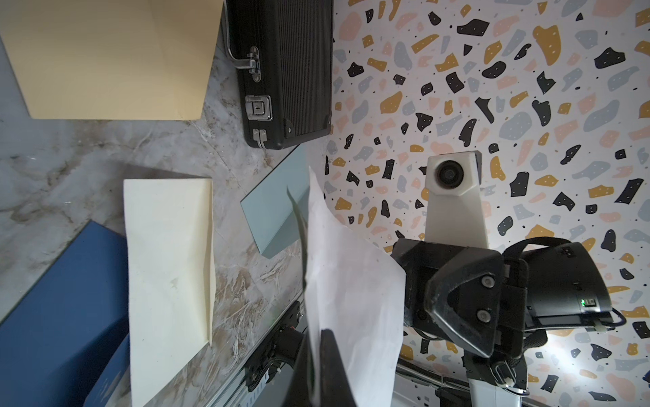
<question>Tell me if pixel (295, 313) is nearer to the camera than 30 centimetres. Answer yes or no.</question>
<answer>no</answer>
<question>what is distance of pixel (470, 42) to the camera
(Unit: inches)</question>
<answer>19.7 inches</answer>
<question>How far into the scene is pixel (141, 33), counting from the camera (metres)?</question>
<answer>0.197 metres</answer>
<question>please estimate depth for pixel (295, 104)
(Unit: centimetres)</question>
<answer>32.7 centimetres</answer>
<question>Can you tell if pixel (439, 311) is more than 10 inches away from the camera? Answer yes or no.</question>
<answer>no</answer>
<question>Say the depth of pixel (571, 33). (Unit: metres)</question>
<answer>0.446 metres</answer>
